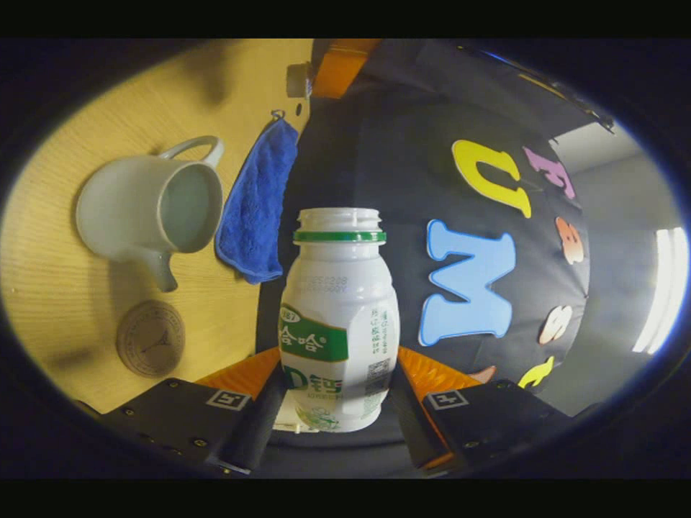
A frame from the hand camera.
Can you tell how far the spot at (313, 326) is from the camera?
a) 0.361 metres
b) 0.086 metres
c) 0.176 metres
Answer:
b)
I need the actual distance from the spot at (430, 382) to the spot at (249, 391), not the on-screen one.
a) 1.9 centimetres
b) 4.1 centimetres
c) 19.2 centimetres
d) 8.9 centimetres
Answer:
d)
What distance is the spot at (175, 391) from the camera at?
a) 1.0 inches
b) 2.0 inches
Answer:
b)
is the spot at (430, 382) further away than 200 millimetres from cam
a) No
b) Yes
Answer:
a)
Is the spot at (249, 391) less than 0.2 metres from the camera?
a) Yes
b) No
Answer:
a)
